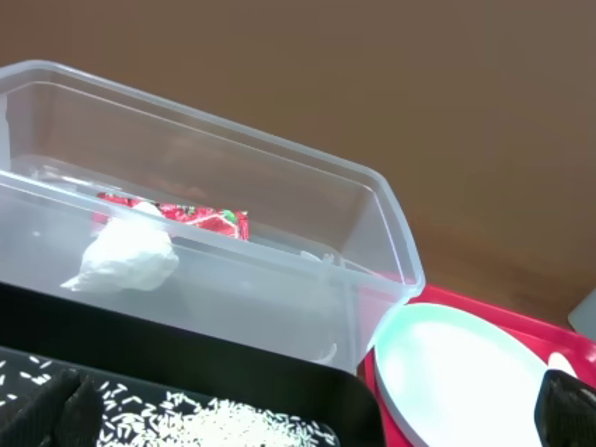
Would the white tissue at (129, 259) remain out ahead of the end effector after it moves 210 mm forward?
no
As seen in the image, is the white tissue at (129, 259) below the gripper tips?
no
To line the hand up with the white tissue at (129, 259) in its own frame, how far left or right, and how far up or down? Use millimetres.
left 106 mm and down 54 mm
